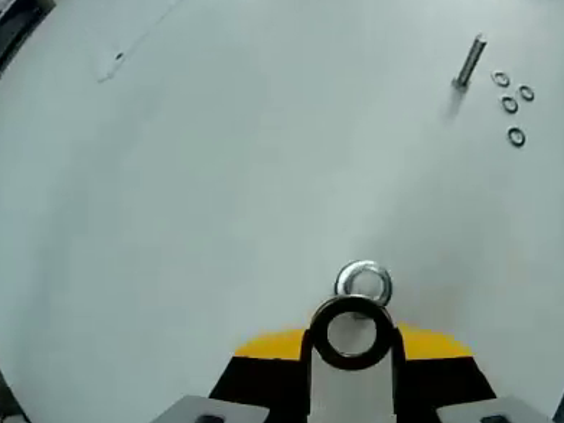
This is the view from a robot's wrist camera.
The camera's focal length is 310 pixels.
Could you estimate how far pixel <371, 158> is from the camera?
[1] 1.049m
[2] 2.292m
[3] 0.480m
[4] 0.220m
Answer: 4
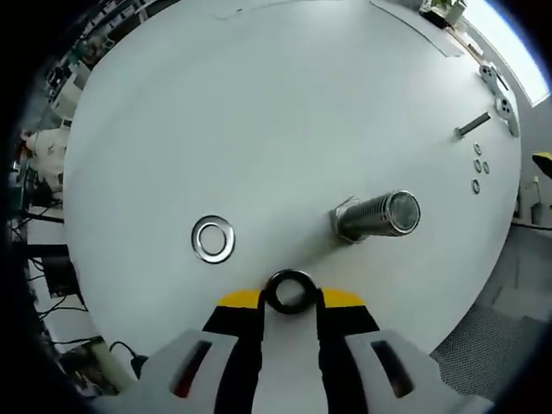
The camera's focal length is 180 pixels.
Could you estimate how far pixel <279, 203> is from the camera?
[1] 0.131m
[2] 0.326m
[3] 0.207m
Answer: 1
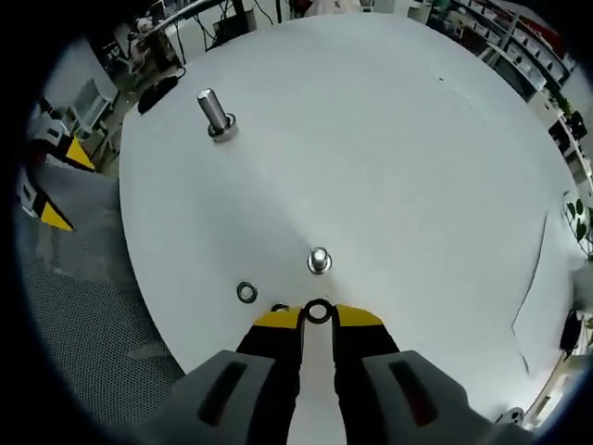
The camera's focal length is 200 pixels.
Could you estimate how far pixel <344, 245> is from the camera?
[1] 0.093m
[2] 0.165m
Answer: 2
